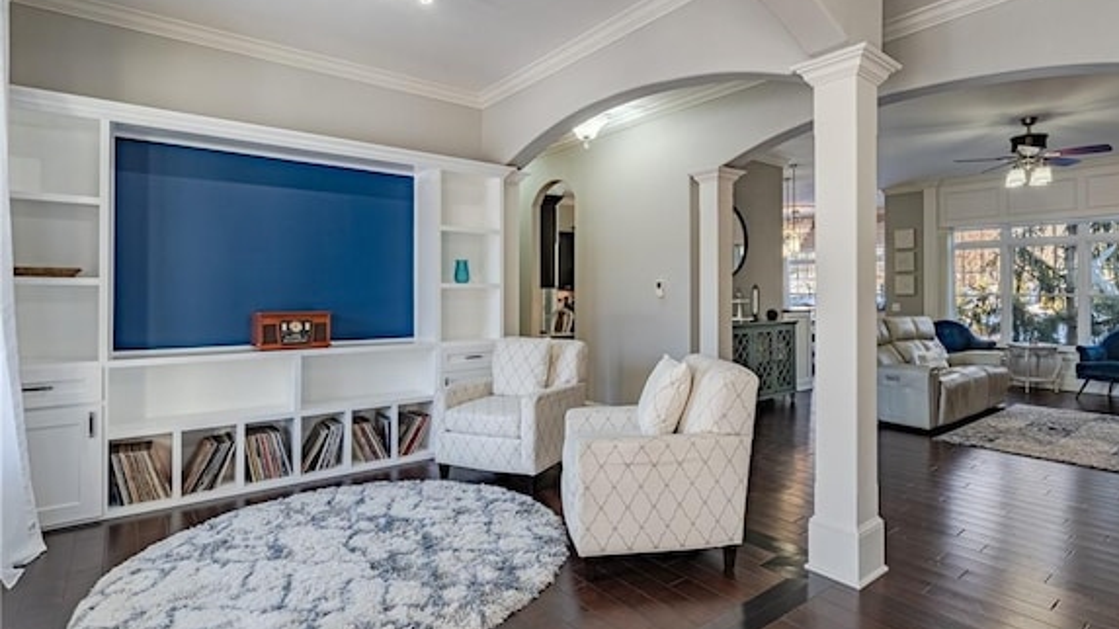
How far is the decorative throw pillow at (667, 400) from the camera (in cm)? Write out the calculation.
Edge pixels: (678, 360), (649, 436)
True size ~ 38.5 cm
Apparent size = sqrt((678 - 649)**2 + (436 - 360)**2) = 81 px
Focal length ~ 590 px
Distance from the camera = focal length * true size / apparent size = 590 * 38.5 / 81 = 280.4 cm
